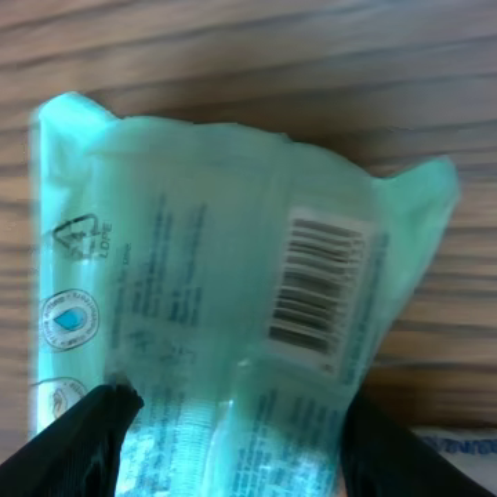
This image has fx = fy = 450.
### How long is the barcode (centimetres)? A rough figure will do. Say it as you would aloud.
three centimetres

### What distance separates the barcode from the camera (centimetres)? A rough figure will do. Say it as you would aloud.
eight centimetres

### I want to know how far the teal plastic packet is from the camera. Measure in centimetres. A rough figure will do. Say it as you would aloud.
eight centimetres

